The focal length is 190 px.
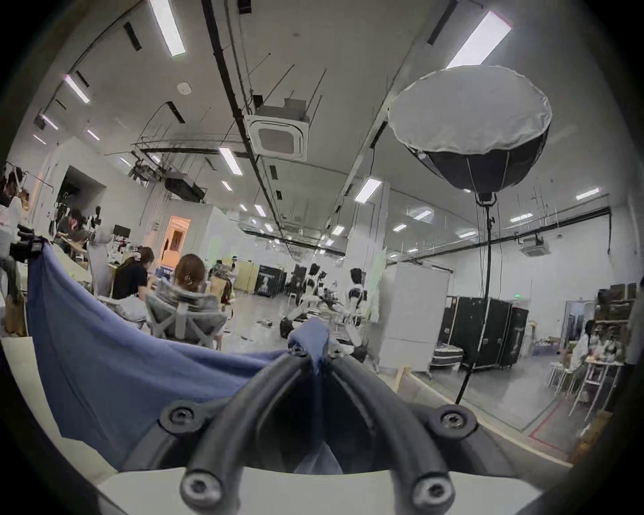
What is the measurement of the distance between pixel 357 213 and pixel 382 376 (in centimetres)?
494.7

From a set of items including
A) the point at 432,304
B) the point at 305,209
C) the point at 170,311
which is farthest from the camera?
the point at 305,209

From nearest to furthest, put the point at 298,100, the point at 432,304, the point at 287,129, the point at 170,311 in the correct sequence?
the point at 170,311 → the point at 287,129 → the point at 432,304 → the point at 298,100

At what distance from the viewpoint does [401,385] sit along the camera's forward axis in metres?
0.776

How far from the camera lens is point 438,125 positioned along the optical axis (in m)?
0.524

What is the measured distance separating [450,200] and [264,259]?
24.938 feet

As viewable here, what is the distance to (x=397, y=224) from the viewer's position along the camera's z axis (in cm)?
730.9

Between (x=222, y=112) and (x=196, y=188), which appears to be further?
(x=196, y=188)

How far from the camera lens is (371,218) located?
237.95 inches

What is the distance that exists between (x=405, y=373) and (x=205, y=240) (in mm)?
7046

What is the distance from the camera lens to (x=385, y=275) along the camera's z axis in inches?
138.61

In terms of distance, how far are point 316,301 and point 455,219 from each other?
6889 mm

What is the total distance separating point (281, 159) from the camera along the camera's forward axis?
602.7 centimetres

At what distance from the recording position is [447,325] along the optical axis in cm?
358.9

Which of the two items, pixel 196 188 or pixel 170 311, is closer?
pixel 170 311

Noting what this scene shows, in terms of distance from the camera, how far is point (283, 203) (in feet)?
27.514

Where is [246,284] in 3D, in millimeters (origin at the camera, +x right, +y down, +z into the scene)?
(-2910, 1042, 6954)

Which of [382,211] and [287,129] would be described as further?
[382,211]

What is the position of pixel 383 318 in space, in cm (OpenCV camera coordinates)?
(102.1, 100.7, 299.1)

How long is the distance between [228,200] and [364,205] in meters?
5.554

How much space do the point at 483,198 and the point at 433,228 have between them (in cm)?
724.7

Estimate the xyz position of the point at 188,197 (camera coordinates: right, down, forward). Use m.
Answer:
(-5.037, -2.278, 5.819)

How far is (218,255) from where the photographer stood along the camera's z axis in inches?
264.28
